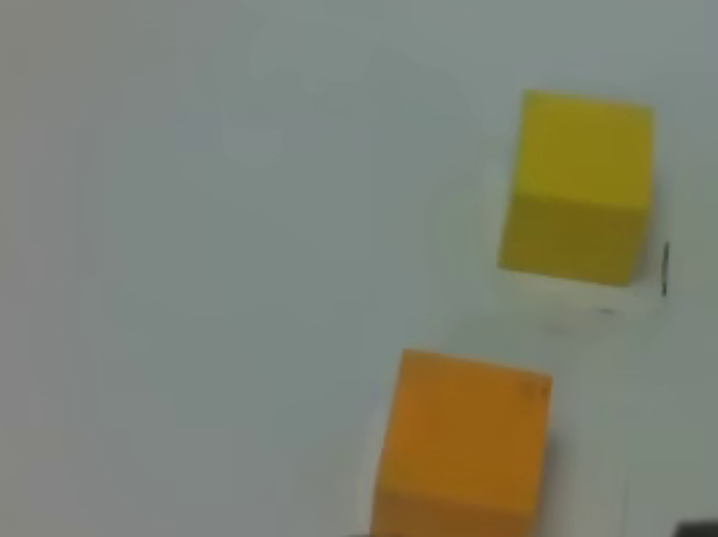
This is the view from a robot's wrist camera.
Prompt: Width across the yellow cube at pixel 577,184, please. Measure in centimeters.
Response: 4.1 cm

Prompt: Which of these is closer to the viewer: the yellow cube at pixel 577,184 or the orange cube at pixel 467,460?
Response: The orange cube

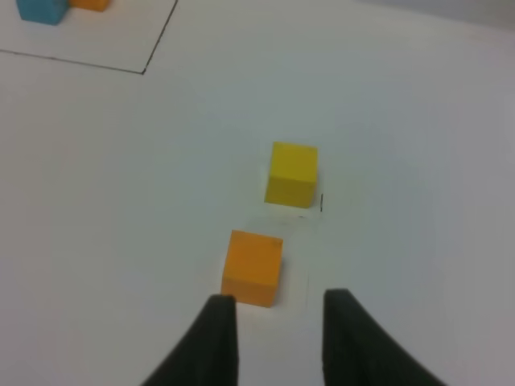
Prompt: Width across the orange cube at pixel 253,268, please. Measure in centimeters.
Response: 4.0 cm

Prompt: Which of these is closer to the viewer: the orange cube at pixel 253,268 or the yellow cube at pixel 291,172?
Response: The orange cube

